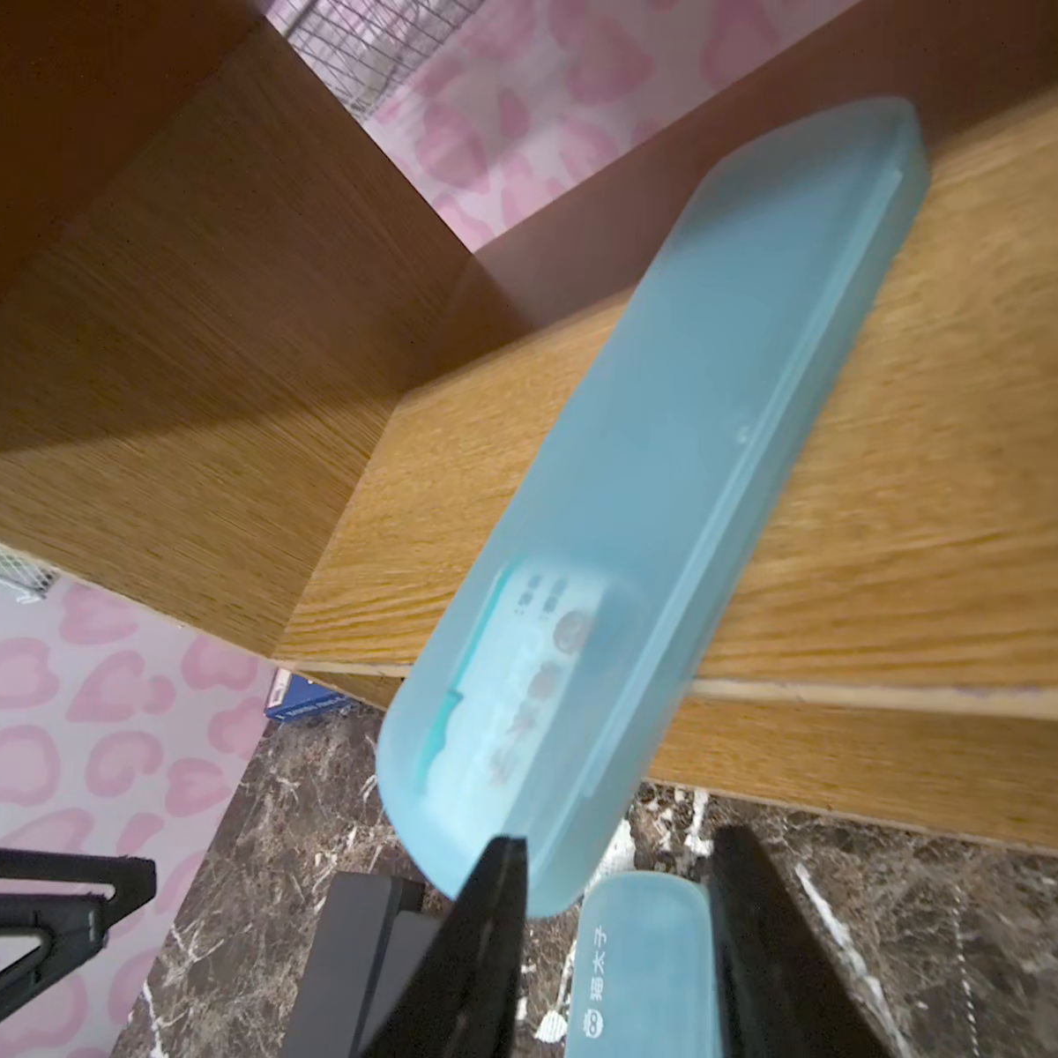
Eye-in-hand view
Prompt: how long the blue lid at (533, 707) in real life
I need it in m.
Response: 0.214 metres.

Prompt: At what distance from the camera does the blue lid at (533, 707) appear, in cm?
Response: 12.9 centimetres.

